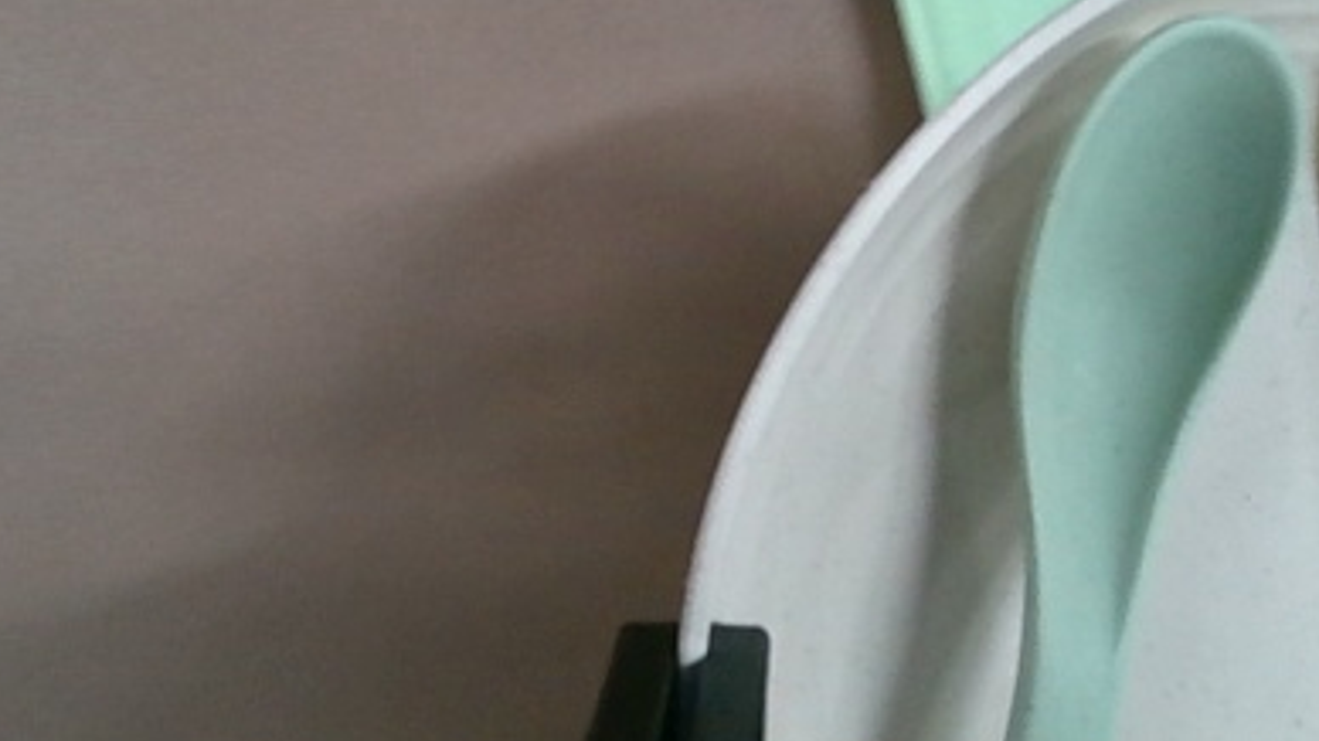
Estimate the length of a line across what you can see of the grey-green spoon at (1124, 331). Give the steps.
Real span ≈ 9.0 cm
Edges: (1020, 658), (1225, 17)
Span in the image = √((1225 - 1020)² + (658 - 17)²) = 673 px
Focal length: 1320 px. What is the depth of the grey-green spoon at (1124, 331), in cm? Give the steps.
Depth = focal length × real span / span in the image = 1320 × 9.0 / 673 = 17.7 cm
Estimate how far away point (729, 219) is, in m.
0.28
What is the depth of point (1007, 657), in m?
0.18
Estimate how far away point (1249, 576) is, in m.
0.20
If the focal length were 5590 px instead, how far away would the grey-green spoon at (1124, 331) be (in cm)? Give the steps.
Depth = focal length × real span / span in the image = 5590 × 9.0 / 673 = 74.8 cm
